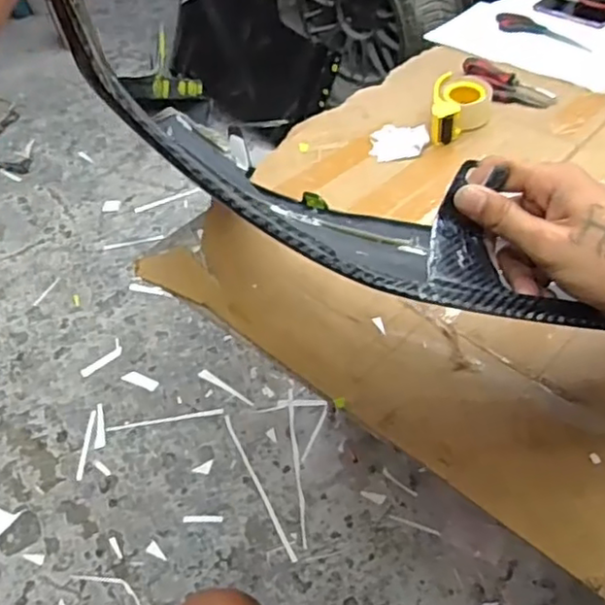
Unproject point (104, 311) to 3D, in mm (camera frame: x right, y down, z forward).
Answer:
(-485, 22, 1645)

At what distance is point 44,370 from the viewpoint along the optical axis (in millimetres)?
1544

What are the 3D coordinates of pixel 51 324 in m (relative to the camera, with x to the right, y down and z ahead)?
(-0.608, 0.055, 1.639)

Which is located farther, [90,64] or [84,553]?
[84,553]

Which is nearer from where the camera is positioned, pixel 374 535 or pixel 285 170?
pixel 285 170

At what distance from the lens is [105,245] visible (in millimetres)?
1825

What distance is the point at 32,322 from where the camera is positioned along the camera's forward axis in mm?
1646

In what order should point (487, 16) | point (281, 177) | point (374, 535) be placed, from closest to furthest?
point (281, 177) → point (374, 535) → point (487, 16)

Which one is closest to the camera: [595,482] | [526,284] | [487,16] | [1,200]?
[526,284]

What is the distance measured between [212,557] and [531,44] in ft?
3.915

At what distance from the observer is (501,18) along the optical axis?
1.340m

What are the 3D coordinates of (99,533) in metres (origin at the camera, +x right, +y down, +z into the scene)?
(-0.380, 0.438, 1.262)

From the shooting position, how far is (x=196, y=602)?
709 mm

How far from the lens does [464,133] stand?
1068mm

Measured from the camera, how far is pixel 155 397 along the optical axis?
145.6cm

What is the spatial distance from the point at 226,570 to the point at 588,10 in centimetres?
138.8

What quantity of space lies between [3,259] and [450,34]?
4.279 ft

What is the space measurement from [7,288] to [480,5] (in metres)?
1.356

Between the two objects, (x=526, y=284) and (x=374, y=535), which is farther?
(x=374, y=535)

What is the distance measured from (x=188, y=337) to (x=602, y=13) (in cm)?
118.7

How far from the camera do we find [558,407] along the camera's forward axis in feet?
2.311

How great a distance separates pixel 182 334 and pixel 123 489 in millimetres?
392

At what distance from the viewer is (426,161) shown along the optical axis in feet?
3.399
